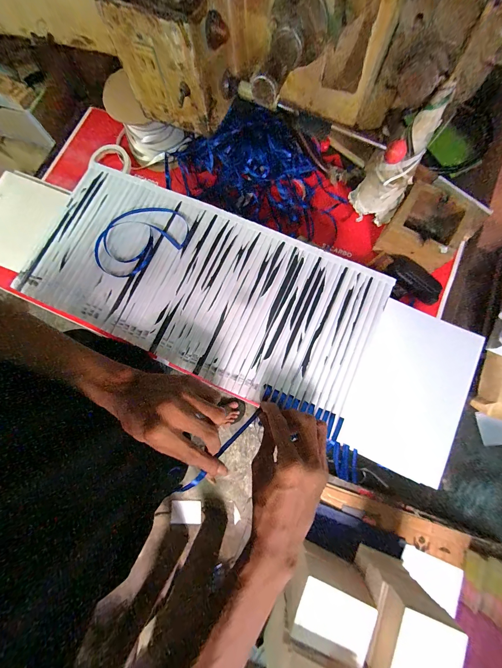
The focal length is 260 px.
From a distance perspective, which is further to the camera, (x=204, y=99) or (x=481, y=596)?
(x=481, y=596)

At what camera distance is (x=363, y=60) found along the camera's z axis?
310 mm

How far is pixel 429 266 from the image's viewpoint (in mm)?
478

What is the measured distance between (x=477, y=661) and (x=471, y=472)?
0.625 meters

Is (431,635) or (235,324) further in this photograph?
(431,635)

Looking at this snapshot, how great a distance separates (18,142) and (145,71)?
887 millimetres

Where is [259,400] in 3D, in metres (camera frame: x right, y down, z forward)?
(0.011, 0.085, 0.326)

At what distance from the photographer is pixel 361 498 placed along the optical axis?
100.2cm

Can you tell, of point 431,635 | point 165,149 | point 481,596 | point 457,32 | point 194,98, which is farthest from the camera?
point 481,596

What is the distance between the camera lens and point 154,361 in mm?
340

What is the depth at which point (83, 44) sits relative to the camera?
430 millimetres

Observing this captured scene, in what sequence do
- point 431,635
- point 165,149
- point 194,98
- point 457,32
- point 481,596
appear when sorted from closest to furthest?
point 457,32 → point 194,98 → point 165,149 → point 431,635 → point 481,596

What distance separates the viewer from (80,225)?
1.268ft

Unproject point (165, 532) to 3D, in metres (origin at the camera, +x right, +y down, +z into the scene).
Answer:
(-0.366, 0.845, 1.095)

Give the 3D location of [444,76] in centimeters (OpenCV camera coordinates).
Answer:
(22.1, -29.5, 29.4)

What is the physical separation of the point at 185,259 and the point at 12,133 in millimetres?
981

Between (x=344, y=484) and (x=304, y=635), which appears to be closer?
(x=304, y=635)

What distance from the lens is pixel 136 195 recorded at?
395 millimetres

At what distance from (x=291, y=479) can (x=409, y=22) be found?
1.576ft

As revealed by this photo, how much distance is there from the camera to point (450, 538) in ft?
3.111

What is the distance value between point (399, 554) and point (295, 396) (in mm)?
1124

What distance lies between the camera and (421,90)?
0.310m

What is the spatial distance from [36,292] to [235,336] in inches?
11.59
